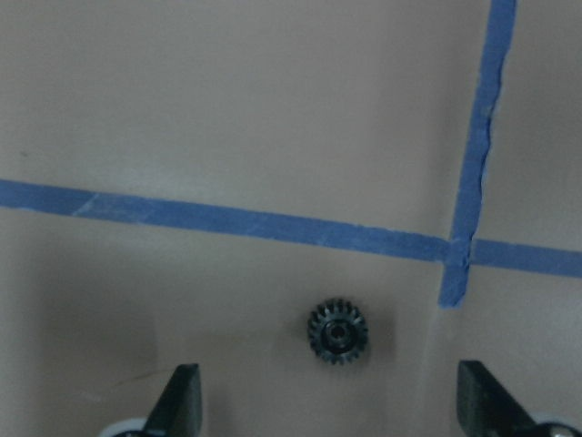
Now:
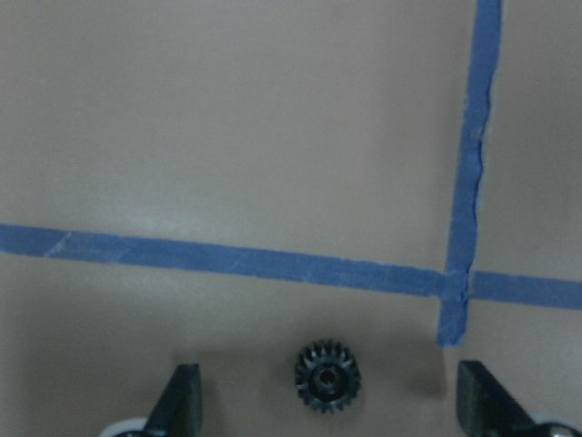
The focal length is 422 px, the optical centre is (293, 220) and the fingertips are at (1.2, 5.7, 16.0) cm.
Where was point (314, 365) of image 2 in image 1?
[327, 321]
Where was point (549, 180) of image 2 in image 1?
[552, 157]
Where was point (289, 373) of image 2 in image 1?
[303, 328]
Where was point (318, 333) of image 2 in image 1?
[331, 292]
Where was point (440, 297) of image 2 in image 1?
[444, 262]
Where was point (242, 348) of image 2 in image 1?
[259, 304]
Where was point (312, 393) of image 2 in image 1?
[323, 346]
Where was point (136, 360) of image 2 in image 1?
[158, 315]
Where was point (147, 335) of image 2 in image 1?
[169, 291]
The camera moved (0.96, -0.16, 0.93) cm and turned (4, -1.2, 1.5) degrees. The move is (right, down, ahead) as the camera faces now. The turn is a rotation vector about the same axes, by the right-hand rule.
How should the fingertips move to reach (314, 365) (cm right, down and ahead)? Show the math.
In image 1: (327, 321)
Lens distortion: small
Without the rotation = (327, 321) rotated by (-4, 1.2, -1.5) degrees = (340, 352)
Shift in x = 340 − 314 = 26 px
Pixels from centre = 340 − 293 = 47 px
Depth = (focal length × move right − pixels from centre × move ahead) / shift = (422 × 0.96 − 47 × 0.93) / 26 = (405.12 − 43.71) / 26 = 361.41 / 26 = 13.9 cm
Right of the camera = (x − centre x) × depth / focal length = (314 − 293) × 13.9 / 422 = 0.7 cm
Down from the camera = (y − centre y) × depth / focal length = (365 − 220) × 13.9 / 422 = 4.8 cm
From the fingertips = (right, down, depth) − fingertips = (0.7, 4.8, 13.9) − (1.2, 5.7, 16.0) = (-0.5, -0.9, -2.1) cm
Between the fingers? maybe
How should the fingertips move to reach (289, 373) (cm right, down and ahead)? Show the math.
In image 1: (303, 328)
Lens distortion: small
Without the rotation = (303, 328) rotated by (-4, 1.2, -1.5) degrees = (315, 360)
Shift in x = 315 − 289 = 26 px
Pixels from centre = 315 − 293 = 22 px
Depth = (focal length × move right − pixels from centre × move ahead) / shift = (422 × 0.96 − 22 × 0.93) / 26 = (405.12 − 20.46) / 26 = 384.66 / 26 = 14.8 cm
Right of the camera = (x − centre x) × depth / focal length = (289 − 293) × 14.8 / 422 = -0.1 cm
Down from the camera = (y − centre y) × depth / focal length = (373 − 220) × 14.8 / 422 = 5.4 cm
From the fingertips = (right, down, depth) − fingertips = (-0.1, 5.4, 14.8) − (1.2, 5.7, 16.0) = (-1.3, -0.3, -1.2) cm
Between the fingers? yes
